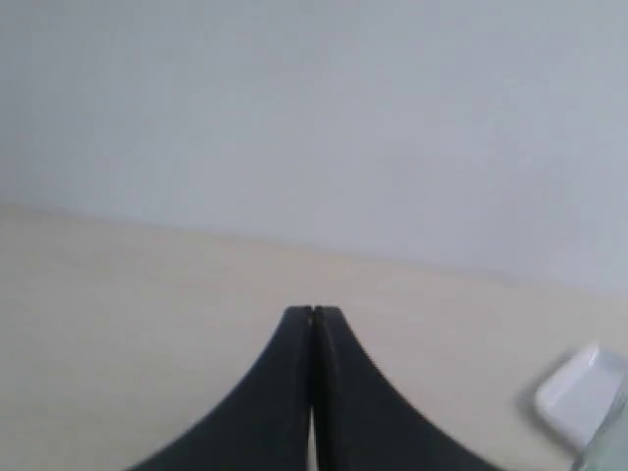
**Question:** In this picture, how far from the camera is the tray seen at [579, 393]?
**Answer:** 46.2 cm

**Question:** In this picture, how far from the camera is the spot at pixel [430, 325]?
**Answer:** 52.8 cm

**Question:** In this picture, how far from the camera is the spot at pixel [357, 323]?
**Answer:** 51.1 cm

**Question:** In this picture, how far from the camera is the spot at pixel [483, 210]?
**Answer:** 64.2 cm

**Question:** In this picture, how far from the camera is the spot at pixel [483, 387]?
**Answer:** 45.1 cm

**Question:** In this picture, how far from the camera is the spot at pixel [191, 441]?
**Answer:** 6.4 cm

